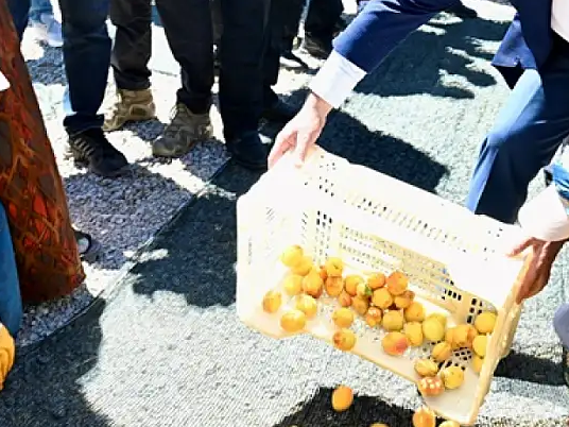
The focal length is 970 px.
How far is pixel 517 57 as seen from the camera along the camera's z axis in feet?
8.89

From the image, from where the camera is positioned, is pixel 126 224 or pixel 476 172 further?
pixel 126 224

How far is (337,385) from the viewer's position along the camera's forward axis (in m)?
2.76

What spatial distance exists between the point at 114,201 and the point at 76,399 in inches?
44.6

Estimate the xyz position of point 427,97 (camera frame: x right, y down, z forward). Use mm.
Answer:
(686, -559, 4633)

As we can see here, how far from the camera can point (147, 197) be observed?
3720mm

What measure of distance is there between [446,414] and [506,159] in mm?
727

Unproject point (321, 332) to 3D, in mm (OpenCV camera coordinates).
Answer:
(98, 316, 2576)

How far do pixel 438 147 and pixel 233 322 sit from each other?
1517mm

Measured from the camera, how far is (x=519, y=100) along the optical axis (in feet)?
8.70

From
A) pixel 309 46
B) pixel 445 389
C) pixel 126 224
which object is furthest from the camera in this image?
pixel 309 46

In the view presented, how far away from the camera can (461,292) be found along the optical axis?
2503 mm

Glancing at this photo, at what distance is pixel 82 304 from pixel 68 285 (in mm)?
75

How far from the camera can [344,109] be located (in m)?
4.43

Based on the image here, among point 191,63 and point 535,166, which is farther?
point 191,63

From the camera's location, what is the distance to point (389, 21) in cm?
250

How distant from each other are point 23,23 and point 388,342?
190 cm

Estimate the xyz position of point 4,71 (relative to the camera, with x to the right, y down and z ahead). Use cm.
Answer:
(-78, -40, 280)

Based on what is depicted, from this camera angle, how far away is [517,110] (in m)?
2.63

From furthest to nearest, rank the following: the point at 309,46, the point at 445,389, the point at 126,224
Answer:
the point at 309,46, the point at 126,224, the point at 445,389

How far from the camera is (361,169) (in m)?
2.59

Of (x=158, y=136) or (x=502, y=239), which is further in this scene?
(x=158, y=136)

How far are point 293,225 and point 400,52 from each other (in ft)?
8.71
